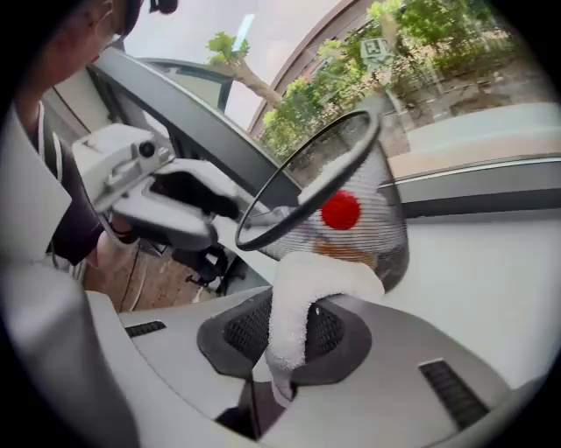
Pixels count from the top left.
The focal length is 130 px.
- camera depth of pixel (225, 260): 1.48 m.
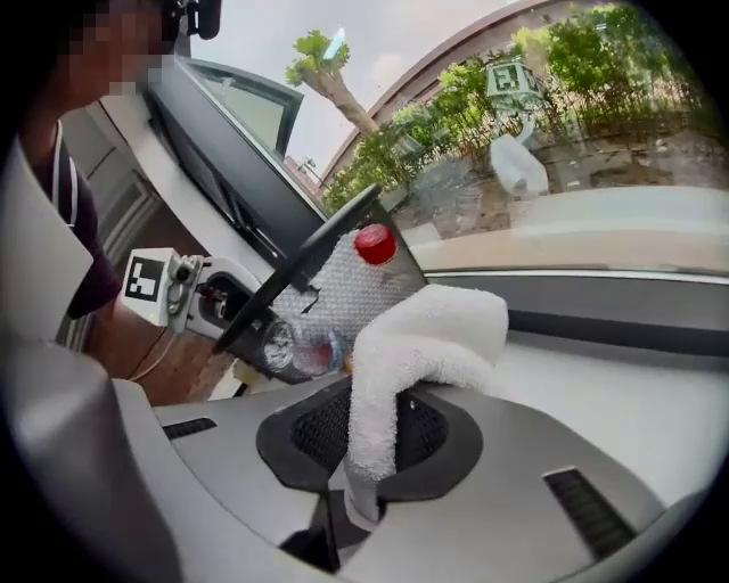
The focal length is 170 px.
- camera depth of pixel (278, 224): 0.39 m.
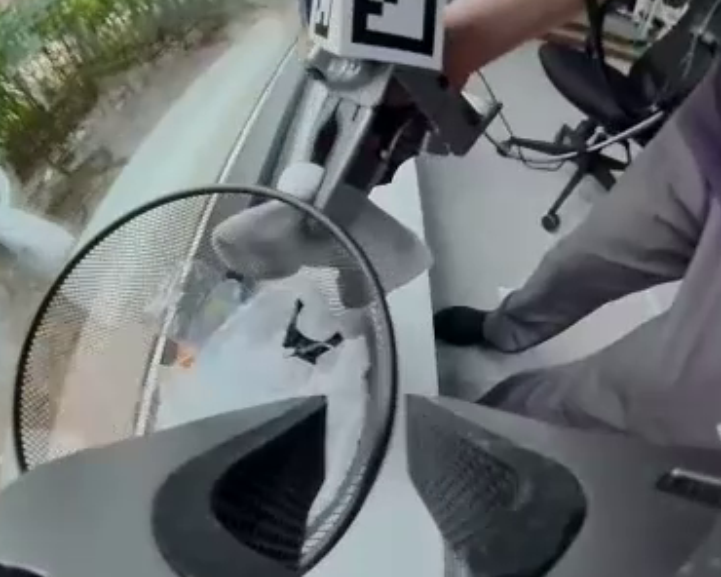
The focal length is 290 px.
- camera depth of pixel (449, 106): 0.16 m.
